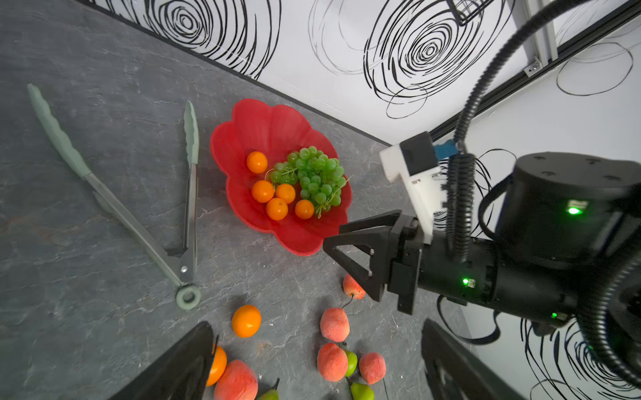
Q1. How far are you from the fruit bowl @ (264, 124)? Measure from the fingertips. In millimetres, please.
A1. 351 mm.

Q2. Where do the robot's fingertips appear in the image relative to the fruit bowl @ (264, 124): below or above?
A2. Below.

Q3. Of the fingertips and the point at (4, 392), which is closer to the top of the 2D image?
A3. The fingertips.

